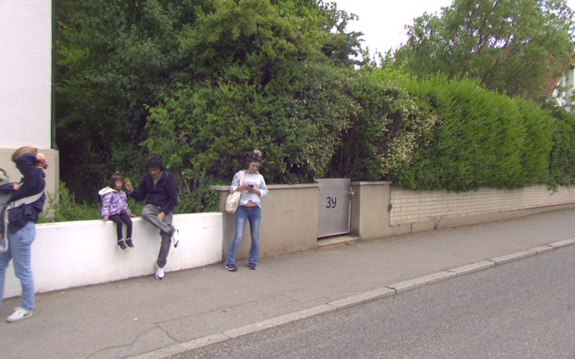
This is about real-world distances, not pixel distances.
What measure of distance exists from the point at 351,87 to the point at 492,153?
17.5ft

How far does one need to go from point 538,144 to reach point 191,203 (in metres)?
11.0

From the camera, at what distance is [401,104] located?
8.52 m

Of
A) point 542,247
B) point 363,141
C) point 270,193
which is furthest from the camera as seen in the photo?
point 542,247

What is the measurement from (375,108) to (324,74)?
4.89 ft

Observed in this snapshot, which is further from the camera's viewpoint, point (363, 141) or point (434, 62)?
point (434, 62)

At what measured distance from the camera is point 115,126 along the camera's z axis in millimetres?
8408

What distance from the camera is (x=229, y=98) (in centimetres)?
653

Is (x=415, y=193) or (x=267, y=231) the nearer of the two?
(x=267, y=231)

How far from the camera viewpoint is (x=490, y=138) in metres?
11.1

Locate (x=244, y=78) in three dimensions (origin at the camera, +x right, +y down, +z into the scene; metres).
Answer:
(-0.66, -1.47, 6.64)

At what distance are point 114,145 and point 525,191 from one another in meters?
12.0

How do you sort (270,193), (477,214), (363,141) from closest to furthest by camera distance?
(270,193)
(363,141)
(477,214)

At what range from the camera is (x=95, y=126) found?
9.79 m

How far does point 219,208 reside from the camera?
623 cm

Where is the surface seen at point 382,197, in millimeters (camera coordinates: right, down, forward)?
(1808, 336, 8944)

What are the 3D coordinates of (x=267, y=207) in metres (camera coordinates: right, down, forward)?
(-0.31, 0.41, 6.78)

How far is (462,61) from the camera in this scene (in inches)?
616

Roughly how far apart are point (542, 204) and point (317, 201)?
1084cm

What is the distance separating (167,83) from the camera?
7.03 metres

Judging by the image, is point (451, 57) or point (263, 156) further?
point (451, 57)

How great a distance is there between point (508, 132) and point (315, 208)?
6.69 meters

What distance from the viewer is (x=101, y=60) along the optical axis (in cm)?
789
